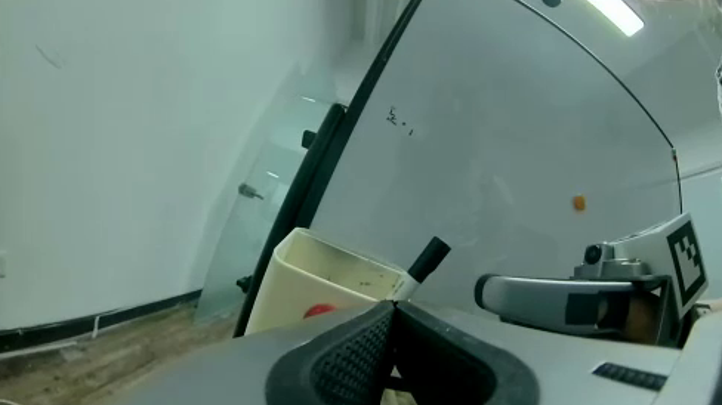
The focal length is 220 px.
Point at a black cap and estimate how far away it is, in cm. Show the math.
Location: (426, 260)
Opposite edges: (414, 279), (443, 242)
Apparent span = sqrt((443 - 414)^2 + (279 - 242)^2) = 47 px
Actual span: about 4.0 cm
Distance from the camera = focal length * actual span / apparent span = 220 * 4.0 / 47 = 18.7 cm
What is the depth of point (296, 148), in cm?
231.9
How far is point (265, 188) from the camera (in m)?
2.035
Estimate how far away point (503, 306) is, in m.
0.118
